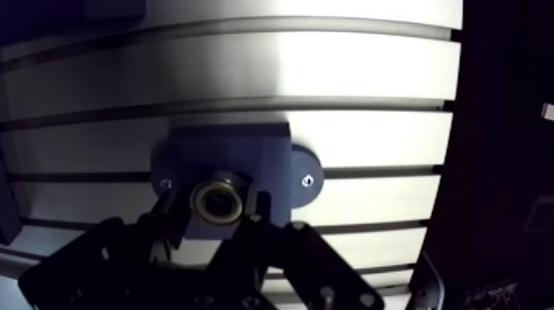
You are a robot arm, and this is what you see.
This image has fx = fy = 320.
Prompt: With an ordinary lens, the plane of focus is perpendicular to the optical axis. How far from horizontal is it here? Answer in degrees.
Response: 25 degrees.

